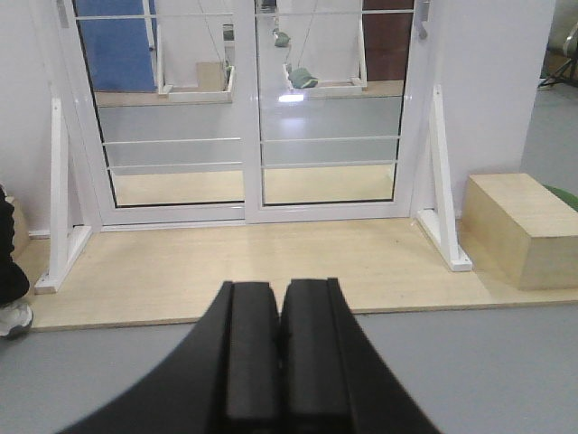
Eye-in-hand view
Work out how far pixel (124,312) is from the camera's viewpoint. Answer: 1.41 metres
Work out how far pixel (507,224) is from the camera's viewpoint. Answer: 1.54 metres
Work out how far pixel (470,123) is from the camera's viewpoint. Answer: 1.77 metres
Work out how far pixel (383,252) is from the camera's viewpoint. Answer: 1.69 metres
